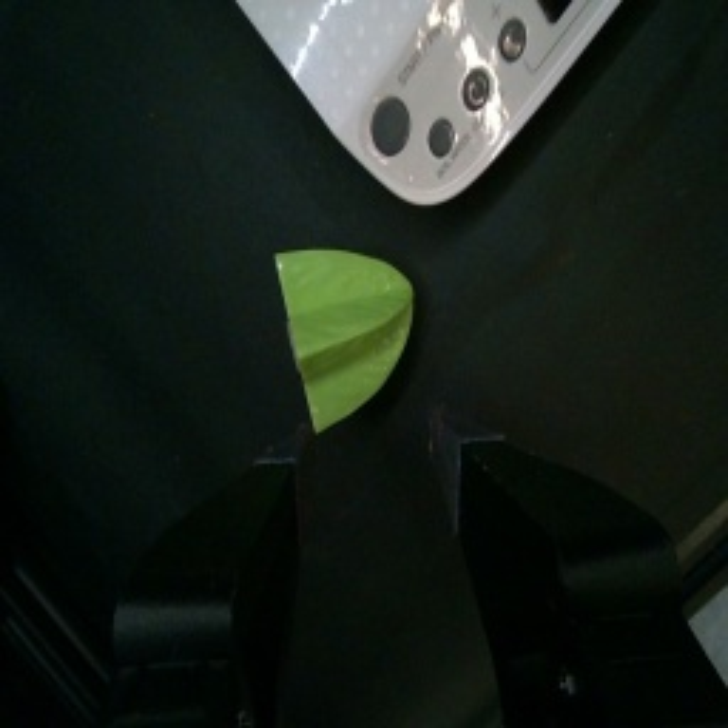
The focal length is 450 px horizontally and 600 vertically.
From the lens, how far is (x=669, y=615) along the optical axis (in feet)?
0.236

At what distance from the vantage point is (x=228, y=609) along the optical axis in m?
0.069

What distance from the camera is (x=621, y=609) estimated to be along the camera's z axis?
72 mm

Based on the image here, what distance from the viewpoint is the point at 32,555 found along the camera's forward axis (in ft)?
0.666

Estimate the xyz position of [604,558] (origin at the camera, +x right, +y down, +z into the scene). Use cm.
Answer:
(3.9, 2.3, 7.2)

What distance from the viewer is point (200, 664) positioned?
0.226ft

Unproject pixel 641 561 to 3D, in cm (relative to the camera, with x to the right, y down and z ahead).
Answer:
(4.5, 2.4, 7.2)

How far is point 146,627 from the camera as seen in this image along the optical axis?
68mm

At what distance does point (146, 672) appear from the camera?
0.224 ft

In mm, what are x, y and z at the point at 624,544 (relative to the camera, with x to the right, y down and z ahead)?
(43, 22, 73)

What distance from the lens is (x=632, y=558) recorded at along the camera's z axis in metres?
0.072

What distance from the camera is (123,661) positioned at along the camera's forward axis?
0.068 meters
